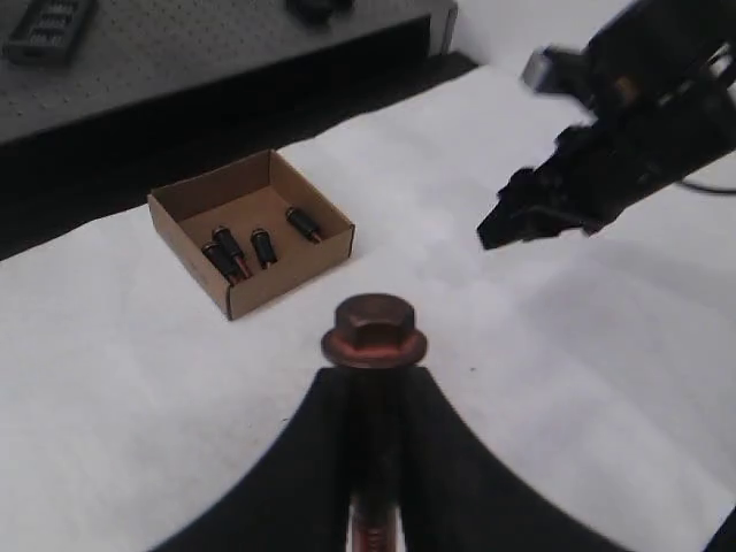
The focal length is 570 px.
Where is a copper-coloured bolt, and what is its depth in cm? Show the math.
Location: (374, 334)
Endpoints: (374, 294), (374, 368)
Size in the image = 368 - 294 = 74 px
Actual size ~ 1.4 cm
Distance = focal length * actual size / size in the image = 570 * 1.4 / 74 = 10.8 cm
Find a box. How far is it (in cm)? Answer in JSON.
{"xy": [246, 196], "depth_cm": 66.1}
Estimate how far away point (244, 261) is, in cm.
58.8
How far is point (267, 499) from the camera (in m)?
0.07
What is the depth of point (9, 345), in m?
0.50
